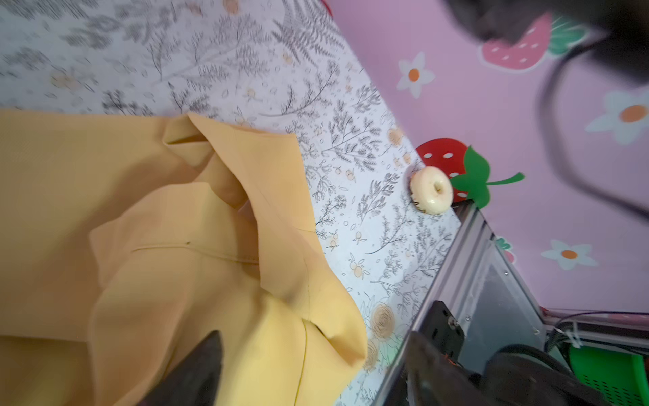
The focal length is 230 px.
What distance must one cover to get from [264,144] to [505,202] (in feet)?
1.37

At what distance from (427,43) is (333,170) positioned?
9.18 inches

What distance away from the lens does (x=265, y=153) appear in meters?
0.23

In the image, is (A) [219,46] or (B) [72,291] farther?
(A) [219,46]

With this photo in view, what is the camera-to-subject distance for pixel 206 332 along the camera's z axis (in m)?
0.12

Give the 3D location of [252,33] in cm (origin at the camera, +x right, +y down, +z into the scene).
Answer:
(-7.7, -20.1, 27.4)

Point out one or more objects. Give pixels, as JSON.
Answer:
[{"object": "mustard skirt", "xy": [157, 246]}, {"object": "small cream ring", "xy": [431, 189]}]

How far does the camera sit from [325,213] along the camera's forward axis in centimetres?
27.1

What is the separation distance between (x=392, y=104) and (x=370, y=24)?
4.74 inches

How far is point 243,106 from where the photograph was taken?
249mm

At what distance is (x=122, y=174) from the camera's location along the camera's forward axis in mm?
179

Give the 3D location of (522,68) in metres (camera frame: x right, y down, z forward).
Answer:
(0.263, -0.172, 0.290)

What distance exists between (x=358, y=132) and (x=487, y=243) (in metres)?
0.32

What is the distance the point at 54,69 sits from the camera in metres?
0.18

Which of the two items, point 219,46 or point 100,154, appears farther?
point 219,46

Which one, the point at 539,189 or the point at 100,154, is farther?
the point at 539,189

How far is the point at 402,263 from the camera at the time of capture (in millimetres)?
315

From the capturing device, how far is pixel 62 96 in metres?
0.18
